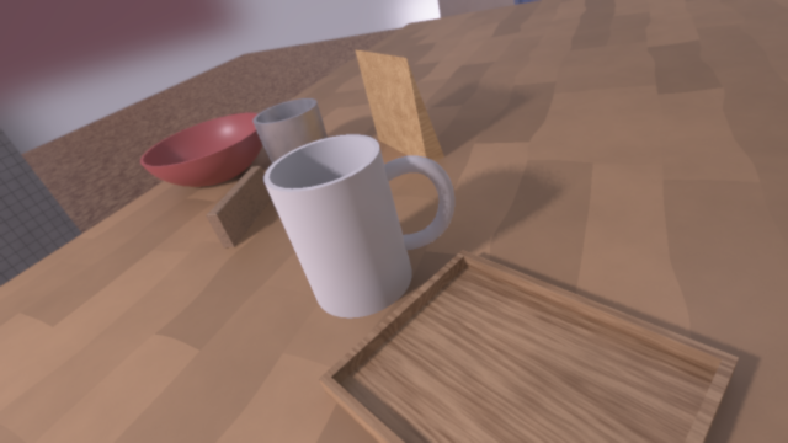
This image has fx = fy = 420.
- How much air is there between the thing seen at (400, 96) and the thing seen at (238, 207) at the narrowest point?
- about 13 cm
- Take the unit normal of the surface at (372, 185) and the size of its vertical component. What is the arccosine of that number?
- about 90°
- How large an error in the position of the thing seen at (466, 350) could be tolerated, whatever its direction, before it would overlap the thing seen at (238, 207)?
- about 18 cm
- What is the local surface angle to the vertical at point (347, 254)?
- about 0°
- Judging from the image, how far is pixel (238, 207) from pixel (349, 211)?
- about 19 cm
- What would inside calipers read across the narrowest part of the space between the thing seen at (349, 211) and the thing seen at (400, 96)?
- about 13 cm
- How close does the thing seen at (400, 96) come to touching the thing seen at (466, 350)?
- about 15 cm
